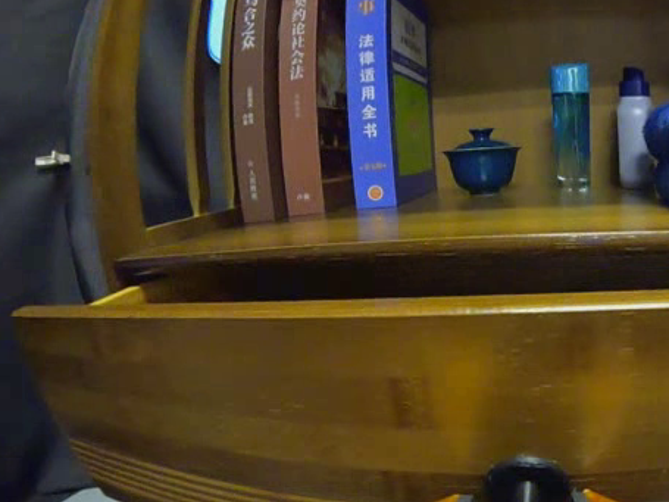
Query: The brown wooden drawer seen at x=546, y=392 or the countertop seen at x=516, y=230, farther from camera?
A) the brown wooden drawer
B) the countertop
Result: B
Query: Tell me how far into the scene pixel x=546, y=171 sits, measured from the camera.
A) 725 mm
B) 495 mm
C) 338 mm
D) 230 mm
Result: B
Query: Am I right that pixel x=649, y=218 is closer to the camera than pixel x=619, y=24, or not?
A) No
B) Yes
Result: B
